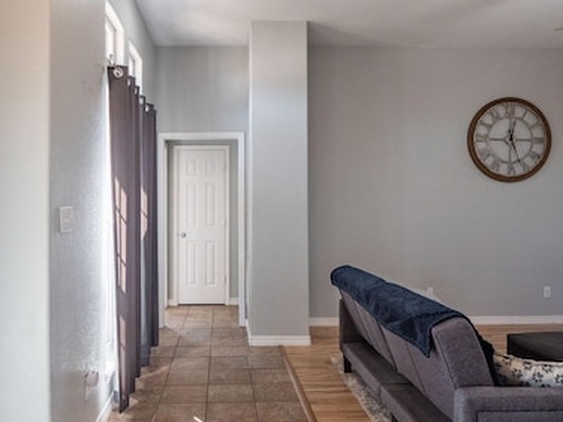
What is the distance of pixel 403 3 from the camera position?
4.08 metres

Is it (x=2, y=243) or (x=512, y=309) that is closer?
(x=2, y=243)

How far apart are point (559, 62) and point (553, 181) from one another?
1324 millimetres

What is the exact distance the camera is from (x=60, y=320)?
192 centimetres

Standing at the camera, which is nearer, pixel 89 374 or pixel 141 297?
pixel 89 374

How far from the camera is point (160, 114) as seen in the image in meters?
4.99

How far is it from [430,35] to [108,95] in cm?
352

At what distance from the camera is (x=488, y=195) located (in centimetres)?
530

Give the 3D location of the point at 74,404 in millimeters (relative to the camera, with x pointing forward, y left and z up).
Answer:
(2072, 1003, -935)

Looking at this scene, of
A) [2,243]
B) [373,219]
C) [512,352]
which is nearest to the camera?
[2,243]

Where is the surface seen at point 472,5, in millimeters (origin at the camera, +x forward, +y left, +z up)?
(4182, -1635, 1792)

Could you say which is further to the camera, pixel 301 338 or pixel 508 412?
pixel 301 338

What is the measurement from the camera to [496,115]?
531cm

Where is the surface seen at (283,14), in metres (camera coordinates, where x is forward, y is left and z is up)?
(4.19, 0.00, 1.80)

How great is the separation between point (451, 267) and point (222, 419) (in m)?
3.38

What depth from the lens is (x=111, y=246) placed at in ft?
9.88

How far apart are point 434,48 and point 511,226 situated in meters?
2.14

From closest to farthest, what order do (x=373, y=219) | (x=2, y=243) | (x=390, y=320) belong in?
(x=2, y=243), (x=390, y=320), (x=373, y=219)

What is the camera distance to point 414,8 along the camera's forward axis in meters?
4.18

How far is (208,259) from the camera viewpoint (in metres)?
5.98

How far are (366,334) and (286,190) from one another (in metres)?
1.69

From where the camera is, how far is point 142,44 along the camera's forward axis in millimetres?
4134

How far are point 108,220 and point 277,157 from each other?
6.08ft
